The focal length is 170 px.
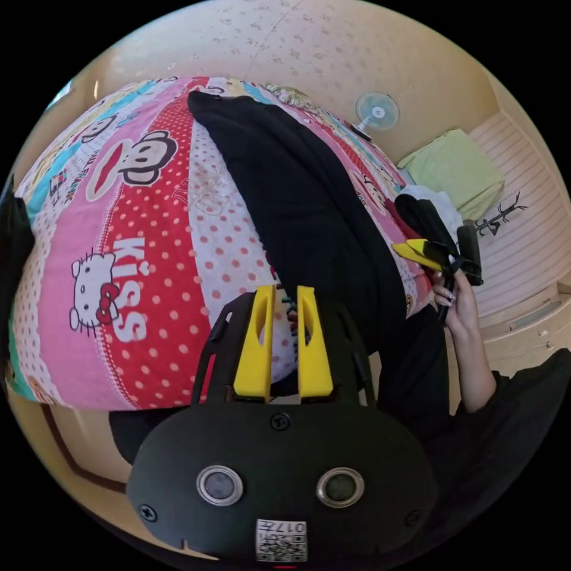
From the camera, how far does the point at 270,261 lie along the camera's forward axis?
0.198 meters

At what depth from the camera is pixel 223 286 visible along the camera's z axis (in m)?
0.165

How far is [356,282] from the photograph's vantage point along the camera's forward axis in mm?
225

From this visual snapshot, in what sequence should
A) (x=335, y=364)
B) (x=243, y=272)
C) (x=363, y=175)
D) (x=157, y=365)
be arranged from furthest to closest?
(x=363, y=175), (x=243, y=272), (x=157, y=365), (x=335, y=364)

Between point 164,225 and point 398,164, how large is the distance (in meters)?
2.520

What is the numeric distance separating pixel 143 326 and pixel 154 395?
7.0 centimetres

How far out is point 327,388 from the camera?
62 millimetres

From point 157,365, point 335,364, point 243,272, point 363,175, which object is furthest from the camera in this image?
point 363,175

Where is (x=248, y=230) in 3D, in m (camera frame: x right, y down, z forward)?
(-0.051, -0.078, 0.198)

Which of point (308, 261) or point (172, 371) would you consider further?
point (308, 261)

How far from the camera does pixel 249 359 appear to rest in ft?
0.239

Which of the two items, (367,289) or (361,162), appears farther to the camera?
(361,162)

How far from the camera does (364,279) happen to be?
230 mm

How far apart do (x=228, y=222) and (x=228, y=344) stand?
16.6cm

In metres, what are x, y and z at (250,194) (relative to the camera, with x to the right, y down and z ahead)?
(-0.055, -0.137, 0.209)

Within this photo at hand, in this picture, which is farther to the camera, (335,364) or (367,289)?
(367,289)

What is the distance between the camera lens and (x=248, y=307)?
0.100 metres

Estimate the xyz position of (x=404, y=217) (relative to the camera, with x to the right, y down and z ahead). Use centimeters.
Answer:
(38.6, -25.2, 45.5)

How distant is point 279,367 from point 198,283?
0.129 metres

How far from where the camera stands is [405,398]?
1.162 ft

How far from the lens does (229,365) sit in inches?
2.72

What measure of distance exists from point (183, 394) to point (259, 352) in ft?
0.430

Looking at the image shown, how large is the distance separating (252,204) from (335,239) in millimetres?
127
